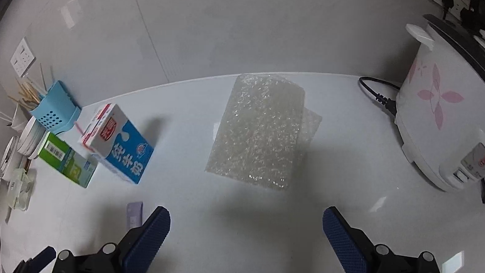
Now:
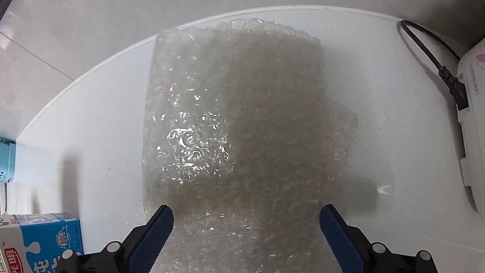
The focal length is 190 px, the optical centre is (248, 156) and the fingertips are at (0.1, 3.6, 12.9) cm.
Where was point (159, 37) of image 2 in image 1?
[239, 76]
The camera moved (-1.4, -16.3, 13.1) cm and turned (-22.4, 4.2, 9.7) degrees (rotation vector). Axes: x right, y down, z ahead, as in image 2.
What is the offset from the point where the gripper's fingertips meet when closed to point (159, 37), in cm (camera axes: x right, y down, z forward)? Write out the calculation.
In image 1: (239, 76)
Lens distortion: too large to triangulate
Estimated depth: about 13.5 cm
Right of the camera: about -8.1 cm
Down from the camera: about -10.9 cm
From the fingertips = (right, down, depth) - fingertips = (-8.1, -10.9, 13.5) - (0.1, 3.6, 12.9) = (-8.2, -14.5, 0.6) cm
Is that point where the fingertips would close? no
